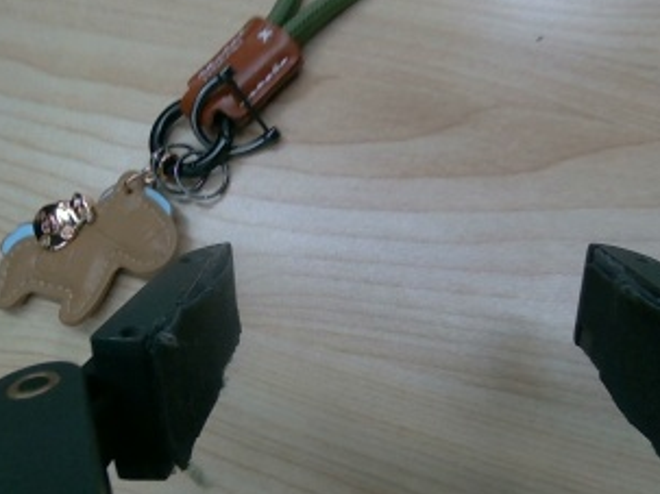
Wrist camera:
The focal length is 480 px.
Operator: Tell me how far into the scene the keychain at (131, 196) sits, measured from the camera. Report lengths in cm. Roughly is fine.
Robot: about 15 cm
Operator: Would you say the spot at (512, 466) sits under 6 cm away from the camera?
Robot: no
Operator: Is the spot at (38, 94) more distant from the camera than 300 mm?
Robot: no
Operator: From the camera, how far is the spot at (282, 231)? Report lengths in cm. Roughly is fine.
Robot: about 14 cm
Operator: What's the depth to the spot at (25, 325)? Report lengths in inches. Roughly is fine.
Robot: about 6 in
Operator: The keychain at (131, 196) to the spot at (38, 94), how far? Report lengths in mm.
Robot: about 62 mm
